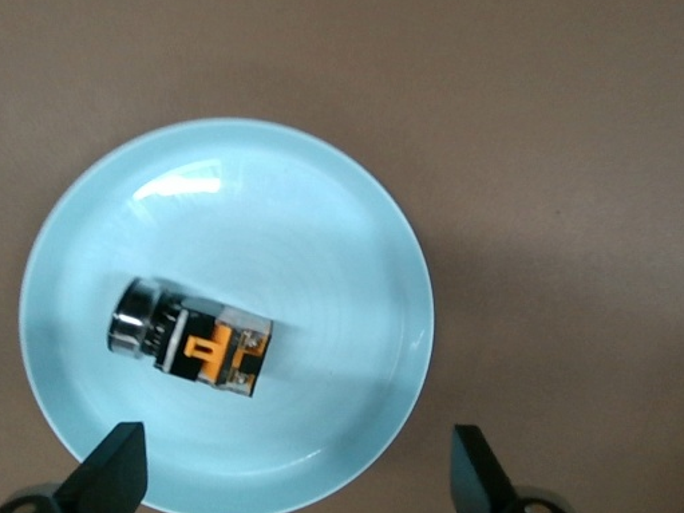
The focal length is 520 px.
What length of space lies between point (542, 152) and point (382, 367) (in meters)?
0.135

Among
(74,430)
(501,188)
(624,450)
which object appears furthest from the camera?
(624,450)

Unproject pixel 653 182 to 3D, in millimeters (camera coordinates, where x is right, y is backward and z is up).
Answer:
(162, -271, 38)

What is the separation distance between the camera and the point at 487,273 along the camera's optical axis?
26.6 cm

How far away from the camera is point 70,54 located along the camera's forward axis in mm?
232

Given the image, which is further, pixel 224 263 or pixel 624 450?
pixel 624 450

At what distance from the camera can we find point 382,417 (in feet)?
0.829

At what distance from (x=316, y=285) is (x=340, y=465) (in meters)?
0.088

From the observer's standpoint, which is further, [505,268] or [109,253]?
[505,268]

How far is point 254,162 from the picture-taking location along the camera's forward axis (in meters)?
0.239

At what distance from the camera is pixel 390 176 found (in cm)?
25.5

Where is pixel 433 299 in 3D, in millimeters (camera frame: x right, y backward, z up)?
(43, -245, -20)

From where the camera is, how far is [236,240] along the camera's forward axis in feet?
0.805

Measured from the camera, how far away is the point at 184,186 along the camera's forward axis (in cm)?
23.8

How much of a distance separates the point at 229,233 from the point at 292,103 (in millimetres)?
68

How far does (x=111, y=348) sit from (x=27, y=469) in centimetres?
9.1

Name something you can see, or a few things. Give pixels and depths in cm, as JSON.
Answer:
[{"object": "blue plate", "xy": [342, 209], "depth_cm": 24.6}, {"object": "orange switch", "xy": [193, 342], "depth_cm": 21.4}]

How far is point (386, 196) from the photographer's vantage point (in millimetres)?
235
